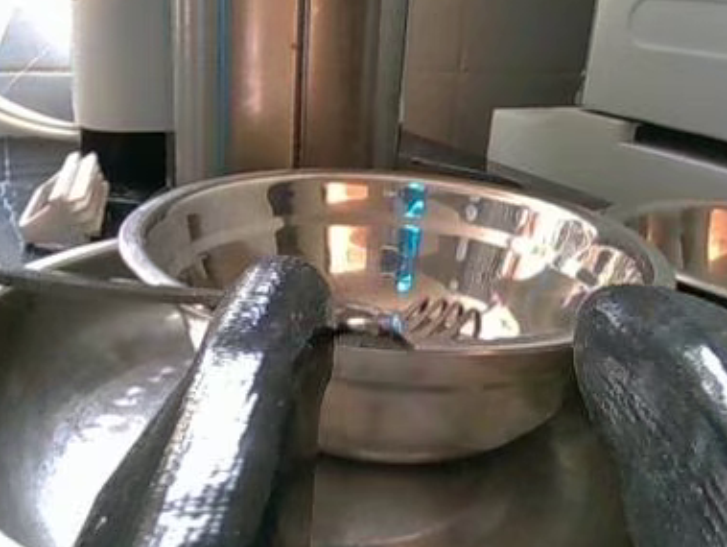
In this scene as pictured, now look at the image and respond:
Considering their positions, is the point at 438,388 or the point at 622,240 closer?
the point at 438,388

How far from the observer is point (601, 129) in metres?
0.547

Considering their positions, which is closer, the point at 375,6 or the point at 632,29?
the point at 375,6

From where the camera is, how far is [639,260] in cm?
21.2

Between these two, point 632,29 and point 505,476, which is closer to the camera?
point 505,476

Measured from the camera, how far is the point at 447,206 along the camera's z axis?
0.249m

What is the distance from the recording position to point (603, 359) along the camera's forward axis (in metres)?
0.087

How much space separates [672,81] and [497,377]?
0.400 metres

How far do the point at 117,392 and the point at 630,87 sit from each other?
436 millimetres

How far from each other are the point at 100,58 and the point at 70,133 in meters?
0.062

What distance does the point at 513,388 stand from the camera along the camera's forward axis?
0.172 metres

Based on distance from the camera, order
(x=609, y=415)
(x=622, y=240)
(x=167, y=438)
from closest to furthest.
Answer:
(x=167, y=438), (x=609, y=415), (x=622, y=240)

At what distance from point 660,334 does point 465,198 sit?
173 mm

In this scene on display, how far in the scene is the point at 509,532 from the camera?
174 mm

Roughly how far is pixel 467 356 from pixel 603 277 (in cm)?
8.1

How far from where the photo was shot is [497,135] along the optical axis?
25.30 inches

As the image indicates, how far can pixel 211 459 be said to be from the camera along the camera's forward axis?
2.38 inches

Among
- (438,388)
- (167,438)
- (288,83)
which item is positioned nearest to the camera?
(167,438)

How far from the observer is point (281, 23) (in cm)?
33.1

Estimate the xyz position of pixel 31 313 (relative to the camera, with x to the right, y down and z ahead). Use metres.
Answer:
(-0.092, 0.011, 0.211)

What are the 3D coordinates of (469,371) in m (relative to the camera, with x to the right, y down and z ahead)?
(0.022, 0.021, 0.162)

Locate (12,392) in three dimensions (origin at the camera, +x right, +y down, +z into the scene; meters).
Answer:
(-0.087, 0.029, 0.187)
